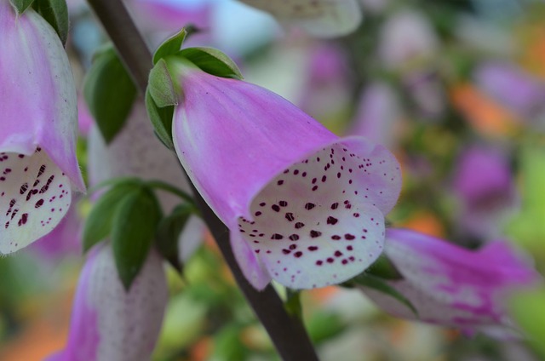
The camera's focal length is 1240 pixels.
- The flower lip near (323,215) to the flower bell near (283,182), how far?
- 0.3 in.
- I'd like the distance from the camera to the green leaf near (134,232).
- 9.1 in.
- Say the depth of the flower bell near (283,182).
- 7.7 in.
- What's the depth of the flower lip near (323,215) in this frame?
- 7.6 in.
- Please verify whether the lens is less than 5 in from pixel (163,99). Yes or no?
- No.
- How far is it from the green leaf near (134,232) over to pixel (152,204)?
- 0.3 in.
